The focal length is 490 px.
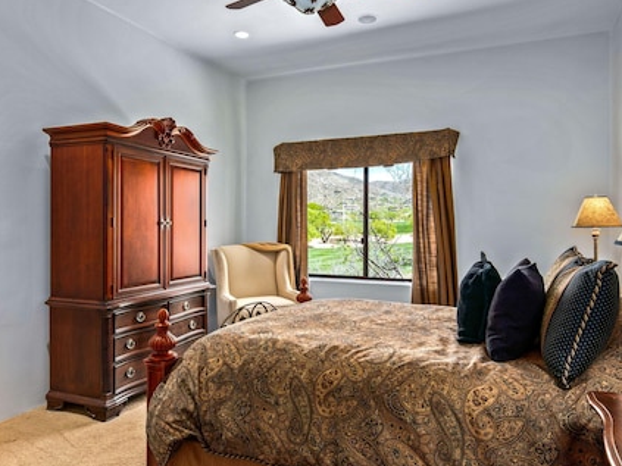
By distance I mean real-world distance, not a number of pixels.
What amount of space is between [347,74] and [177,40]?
172 cm

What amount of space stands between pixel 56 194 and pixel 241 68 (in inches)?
101

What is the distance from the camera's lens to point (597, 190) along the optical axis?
4.19 meters

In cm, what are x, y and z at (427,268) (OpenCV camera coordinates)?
(110, 33, 462)

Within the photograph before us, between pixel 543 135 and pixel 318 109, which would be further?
pixel 318 109

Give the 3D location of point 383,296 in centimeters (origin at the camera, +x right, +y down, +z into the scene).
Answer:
(73, 63, 492)

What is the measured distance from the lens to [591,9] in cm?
372

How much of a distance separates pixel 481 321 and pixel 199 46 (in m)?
3.70

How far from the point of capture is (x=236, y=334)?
82.7 inches

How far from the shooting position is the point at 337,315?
2610 mm

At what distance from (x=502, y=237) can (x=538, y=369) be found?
304 centimetres

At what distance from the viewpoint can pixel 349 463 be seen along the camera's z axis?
1.72m

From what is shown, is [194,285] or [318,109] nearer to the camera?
[194,285]

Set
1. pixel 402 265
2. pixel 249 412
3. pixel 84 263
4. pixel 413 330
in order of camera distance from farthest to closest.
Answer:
1. pixel 402 265
2. pixel 84 263
3. pixel 413 330
4. pixel 249 412

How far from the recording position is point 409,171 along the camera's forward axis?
4.88 m

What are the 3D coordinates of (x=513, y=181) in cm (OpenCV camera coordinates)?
(185, -47, 443)

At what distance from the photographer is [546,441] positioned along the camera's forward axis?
4.75 feet

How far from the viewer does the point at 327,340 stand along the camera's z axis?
6.59ft

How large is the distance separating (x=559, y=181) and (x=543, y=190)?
0.49ft

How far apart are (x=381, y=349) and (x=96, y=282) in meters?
2.09

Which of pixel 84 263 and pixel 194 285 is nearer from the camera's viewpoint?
pixel 84 263

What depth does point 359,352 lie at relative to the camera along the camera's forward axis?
1854mm

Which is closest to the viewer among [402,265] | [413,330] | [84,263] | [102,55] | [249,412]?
[249,412]
